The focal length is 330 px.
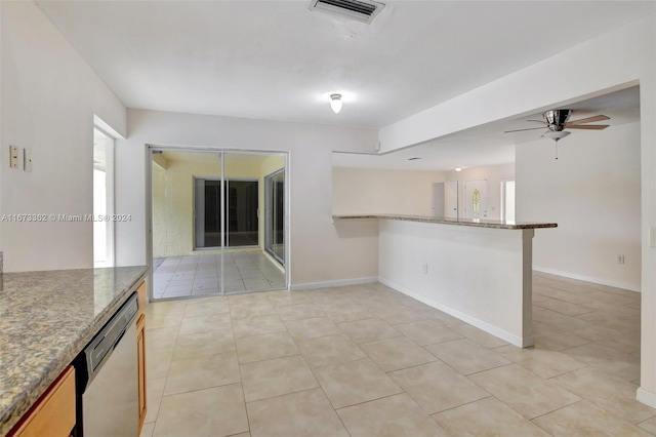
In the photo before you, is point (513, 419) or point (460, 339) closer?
point (513, 419)

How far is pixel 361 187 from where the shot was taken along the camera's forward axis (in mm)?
9641

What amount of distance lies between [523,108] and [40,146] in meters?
3.59

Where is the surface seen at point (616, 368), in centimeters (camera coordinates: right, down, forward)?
(219, 114, 249)

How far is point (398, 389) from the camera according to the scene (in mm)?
2207

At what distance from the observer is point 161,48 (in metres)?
2.49

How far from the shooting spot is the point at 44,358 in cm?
79

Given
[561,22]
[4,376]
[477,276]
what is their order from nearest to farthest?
[4,376] → [561,22] → [477,276]

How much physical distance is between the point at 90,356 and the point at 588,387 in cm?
288

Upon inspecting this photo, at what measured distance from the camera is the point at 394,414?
1942mm

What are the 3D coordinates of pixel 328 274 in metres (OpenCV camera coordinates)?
(0.01, 0.84, 4.92)

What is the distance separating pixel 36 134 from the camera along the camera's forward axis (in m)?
1.97

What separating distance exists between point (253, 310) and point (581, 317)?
3.66m

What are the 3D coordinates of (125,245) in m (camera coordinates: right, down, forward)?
(-2.47, 0.33, 4.01)

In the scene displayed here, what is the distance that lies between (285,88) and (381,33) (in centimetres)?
133

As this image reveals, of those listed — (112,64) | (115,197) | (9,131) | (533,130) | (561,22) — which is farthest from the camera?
(533,130)

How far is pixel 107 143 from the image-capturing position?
3.87 meters

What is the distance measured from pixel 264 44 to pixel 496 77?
2.10 m

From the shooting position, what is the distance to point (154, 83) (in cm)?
318

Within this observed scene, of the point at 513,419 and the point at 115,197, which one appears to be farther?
the point at 115,197

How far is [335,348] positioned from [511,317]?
1625 millimetres

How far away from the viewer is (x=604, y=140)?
5.00 m

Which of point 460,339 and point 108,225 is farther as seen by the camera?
point 108,225
